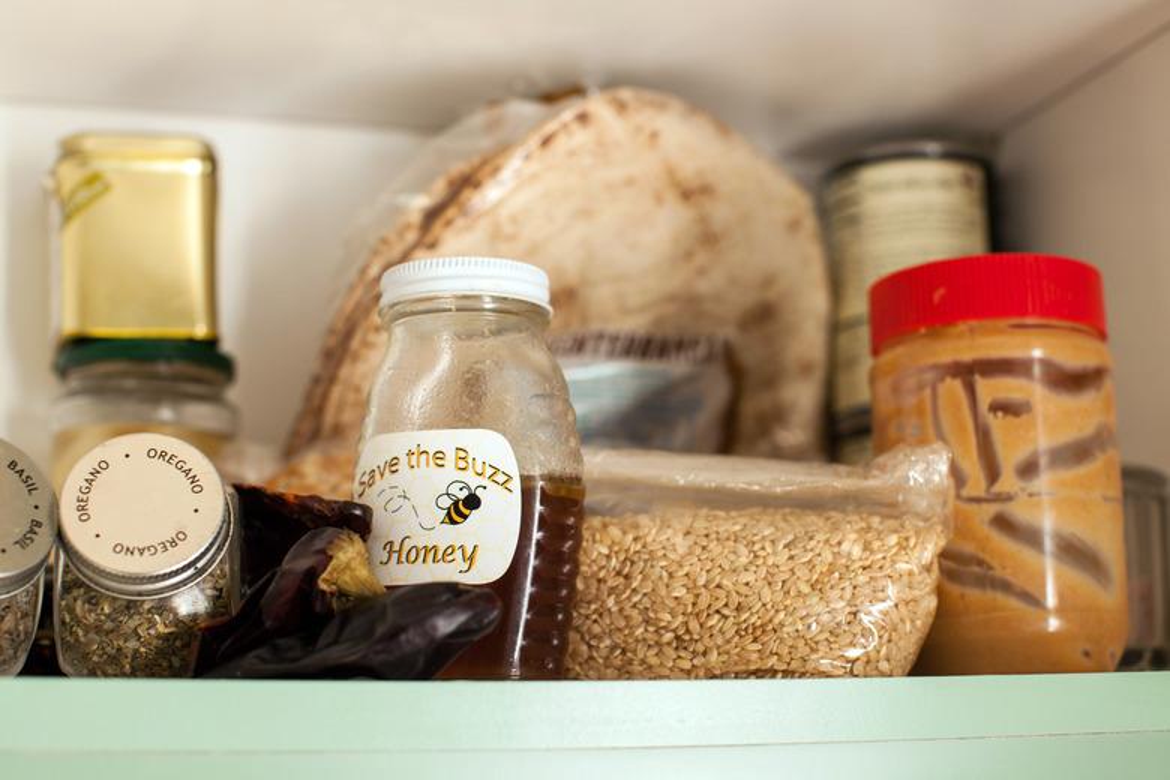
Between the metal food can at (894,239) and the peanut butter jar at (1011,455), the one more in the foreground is the peanut butter jar.
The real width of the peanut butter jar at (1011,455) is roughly 82 mm.
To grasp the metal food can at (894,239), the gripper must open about 74 mm.
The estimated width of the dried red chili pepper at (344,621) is 44 mm.
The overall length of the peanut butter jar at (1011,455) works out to 148 mm.
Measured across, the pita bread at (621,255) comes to 189 mm.
